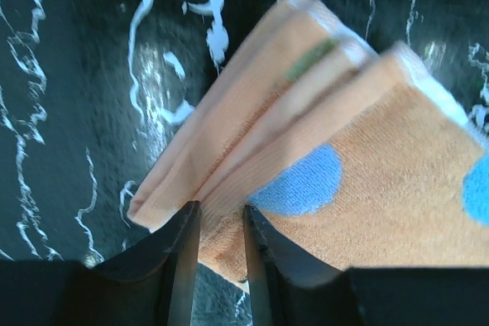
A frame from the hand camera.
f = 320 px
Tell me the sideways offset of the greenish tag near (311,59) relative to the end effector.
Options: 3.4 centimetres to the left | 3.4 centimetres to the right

3.4 centimetres to the right

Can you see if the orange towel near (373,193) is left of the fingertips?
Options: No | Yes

No

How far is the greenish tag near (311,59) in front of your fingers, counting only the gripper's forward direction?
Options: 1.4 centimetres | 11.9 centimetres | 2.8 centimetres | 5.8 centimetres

2.8 centimetres

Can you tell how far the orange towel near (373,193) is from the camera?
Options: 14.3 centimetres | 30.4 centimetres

14.3 centimetres

